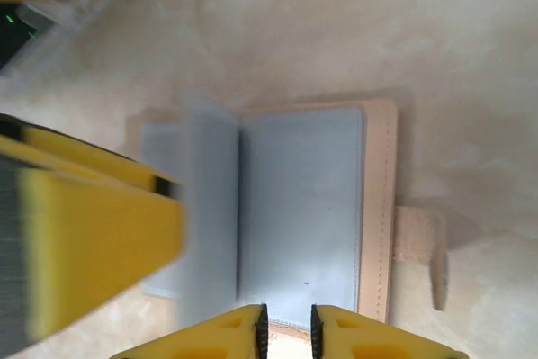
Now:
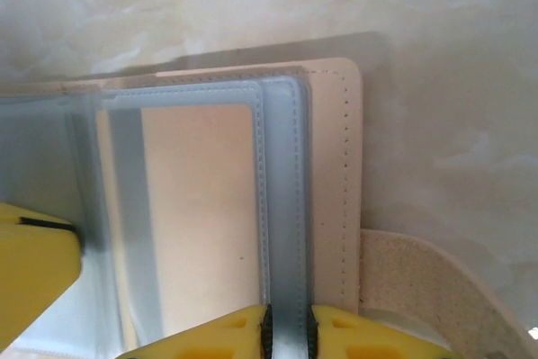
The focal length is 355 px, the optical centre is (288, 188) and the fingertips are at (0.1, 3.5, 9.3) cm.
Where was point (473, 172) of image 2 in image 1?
[465, 171]
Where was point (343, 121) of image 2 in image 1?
[385, 138]
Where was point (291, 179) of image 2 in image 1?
[352, 176]
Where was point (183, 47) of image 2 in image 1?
[287, 93]
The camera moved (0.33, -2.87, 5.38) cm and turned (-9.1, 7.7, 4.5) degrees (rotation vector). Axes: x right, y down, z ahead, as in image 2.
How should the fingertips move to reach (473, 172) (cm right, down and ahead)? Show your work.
Match in image 1: (465, 171)
Lens distortion: small
Without the rotation = (465, 171) rotated by (9.1, -7.7, -4.5) degrees = (408, 104)
Disparity in y = 104 - 172 = -68 px
Pixels from centre = 104 - 188 = -84 px
Depth = (focal length × move down - pixels from centre × move ahead) / disparity = (355 × (-2.87) - (-84) × 5.38) / (-68) = (-1018.85 - (-451.92)) / (-68) = -566.93 / (-68) = 8.3 cm
Right of the camera = (x - centre x) × depth / focal length = (473 - 288) × 8.3 / 355 = 4.3 cm
Down from the camera = (y - centre y) × depth / focal length = (172 - 188) × 8.3 / 355 = -0.4 cm
Offset = (right, down, depth) - fingertips = (4.3, -0.4, 8.3) - (0.1, 3.5, 9.3) = (4.2, -3.9, -1.0) cm
Is that point where the fingertips would close? no
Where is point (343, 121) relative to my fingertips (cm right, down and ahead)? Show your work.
Match in image 1: (385, 138)
Lens distortion: small
Without the rotation = (385, 138) rotated by (9.1, -7.7, -4.5) degrees = (331, 75)
Disparity in y = 75 - 121 = -46 px
Pixels from centre = 75 - 188 = -113 px
Depth = (focal length × move down - pixels from centre × move ahead) / disparity = (355 × (-2.87) - (-113) × 5.38) / (-46) = (-1018.85 - (-607.94)) / (-46) = -410.91 / (-46) = 8.9 cm
Right of the camera = (x - centre x) × depth / focal length = (343 - 288) × 8.9 / 355 = 1.4 cm
Down from the camera = (y - centre y) × depth / focal length = (121 - 188) × 8.9 / 355 = -1.7 cm
Offset = (right, down, depth) - fingertips = (1.4, -1.7, 8.9) - (0.1, 3.5, 9.3) = (1.3, -5.2, -0.4) cm
Is that point where the fingertips would close? no
